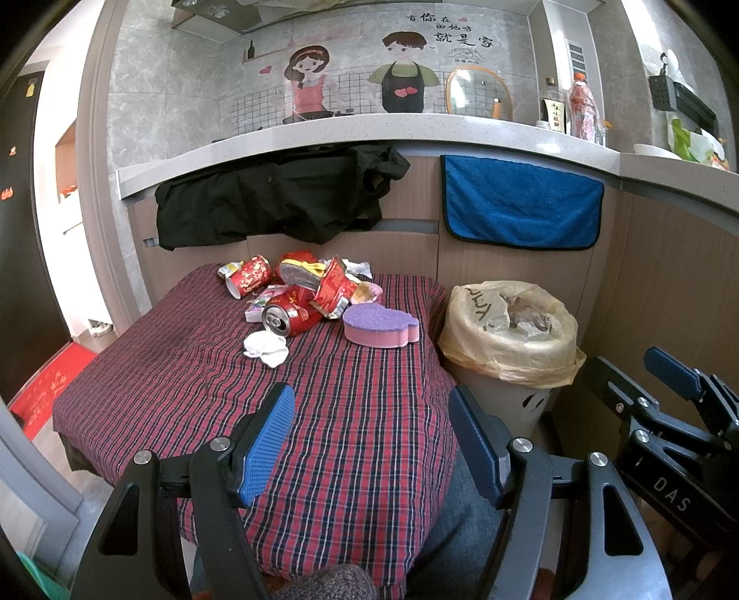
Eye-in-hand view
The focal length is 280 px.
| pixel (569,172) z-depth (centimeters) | 42.2 |
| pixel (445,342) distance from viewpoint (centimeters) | 45.7 |
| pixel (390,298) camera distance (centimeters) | 51.4 |
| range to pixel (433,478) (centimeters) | 24.4 |
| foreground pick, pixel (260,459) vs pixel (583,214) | pixel (260,459) |
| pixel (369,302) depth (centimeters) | 43.4 |
